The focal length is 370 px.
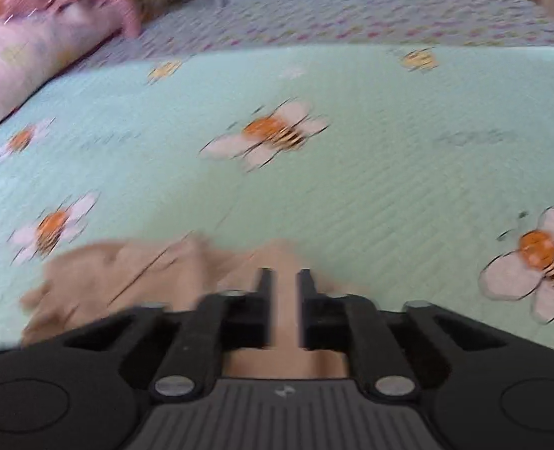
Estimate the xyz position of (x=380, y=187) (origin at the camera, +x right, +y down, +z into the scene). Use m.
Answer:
(0.110, -0.039, 0.390)

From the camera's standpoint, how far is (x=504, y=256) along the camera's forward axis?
0.294m

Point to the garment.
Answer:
(125, 273)

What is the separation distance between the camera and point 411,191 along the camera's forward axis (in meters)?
0.377

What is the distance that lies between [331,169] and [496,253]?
20.9cm

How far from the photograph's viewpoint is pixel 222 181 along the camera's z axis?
44.1cm

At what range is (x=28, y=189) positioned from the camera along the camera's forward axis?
0.507 meters

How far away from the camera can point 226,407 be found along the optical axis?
57mm

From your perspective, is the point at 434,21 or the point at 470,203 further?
the point at 434,21

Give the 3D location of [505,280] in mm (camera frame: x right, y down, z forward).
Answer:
(193, 52, 276)

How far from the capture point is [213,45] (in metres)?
0.896

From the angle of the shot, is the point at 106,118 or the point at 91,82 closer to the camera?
the point at 106,118

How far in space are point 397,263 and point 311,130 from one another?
9.88 inches

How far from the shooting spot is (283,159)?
45.3 centimetres

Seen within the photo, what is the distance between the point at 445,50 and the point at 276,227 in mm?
589

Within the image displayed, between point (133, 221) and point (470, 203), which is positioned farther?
point (133, 221)

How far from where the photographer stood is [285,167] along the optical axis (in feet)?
1.446

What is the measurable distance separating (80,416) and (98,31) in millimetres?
1384
